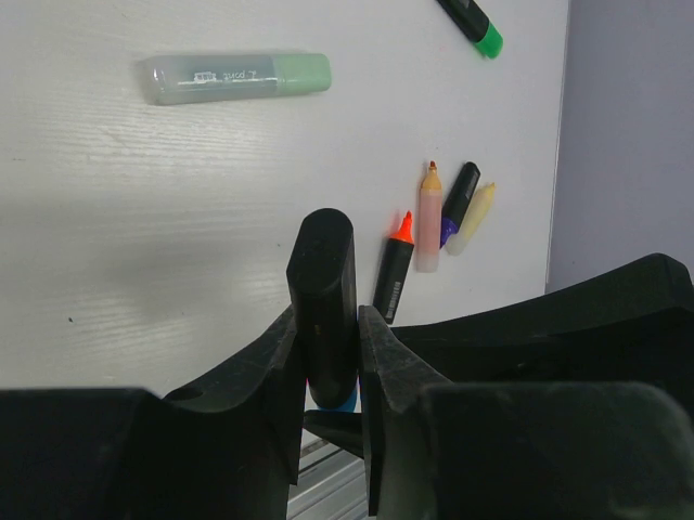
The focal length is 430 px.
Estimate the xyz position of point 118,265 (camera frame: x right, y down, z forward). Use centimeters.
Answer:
(-12.2, 0.0, 22.3)

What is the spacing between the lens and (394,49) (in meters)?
0.344

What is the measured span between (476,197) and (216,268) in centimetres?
29.7

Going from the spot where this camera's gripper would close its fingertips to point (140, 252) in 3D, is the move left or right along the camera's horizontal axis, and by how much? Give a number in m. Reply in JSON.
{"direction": "left", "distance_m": 0.108}

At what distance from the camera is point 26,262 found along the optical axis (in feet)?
0.640

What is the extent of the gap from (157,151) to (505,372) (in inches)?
8.06

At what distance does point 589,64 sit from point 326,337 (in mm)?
681

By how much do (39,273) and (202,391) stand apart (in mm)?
175

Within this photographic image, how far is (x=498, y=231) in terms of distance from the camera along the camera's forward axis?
1.656 ft

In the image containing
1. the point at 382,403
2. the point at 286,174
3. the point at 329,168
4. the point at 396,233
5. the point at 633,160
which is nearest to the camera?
the point at 382,403

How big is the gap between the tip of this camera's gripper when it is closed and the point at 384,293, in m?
0.215

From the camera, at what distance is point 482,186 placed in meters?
0.465

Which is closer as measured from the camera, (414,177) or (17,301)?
(17,301)

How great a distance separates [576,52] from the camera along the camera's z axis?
613 millimetres

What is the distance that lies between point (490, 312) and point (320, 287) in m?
0.082

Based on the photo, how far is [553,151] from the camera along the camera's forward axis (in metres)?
0.585

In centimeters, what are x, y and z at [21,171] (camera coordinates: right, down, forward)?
(-14.9, -4.3, 19.0)

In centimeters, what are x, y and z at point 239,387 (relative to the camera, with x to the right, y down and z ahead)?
(-2.0, 2.2, 7.7)

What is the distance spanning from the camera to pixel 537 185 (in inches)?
22.24

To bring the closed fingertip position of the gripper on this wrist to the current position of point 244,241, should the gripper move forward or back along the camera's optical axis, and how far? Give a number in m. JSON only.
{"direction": "forward", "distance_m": 0.124}

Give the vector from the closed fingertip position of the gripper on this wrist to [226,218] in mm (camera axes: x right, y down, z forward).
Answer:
(-71, -46, 113)

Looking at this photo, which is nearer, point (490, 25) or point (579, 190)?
point (490, 25)

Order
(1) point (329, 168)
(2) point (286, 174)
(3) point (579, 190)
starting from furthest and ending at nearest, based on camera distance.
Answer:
(3) point (579, 190)
(1) point (329, 168)
(2) point (286, 174)

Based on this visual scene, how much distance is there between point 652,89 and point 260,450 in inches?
27.13

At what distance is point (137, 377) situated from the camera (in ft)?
0.779

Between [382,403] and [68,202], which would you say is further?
[68,202]

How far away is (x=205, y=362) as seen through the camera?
26.6 centimetres
